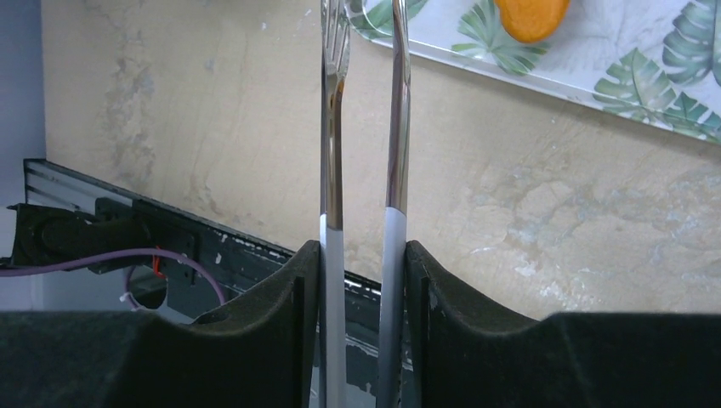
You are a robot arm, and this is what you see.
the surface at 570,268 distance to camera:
29 cm
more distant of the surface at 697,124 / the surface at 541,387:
the surface at 697,124
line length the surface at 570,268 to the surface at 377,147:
19 cm
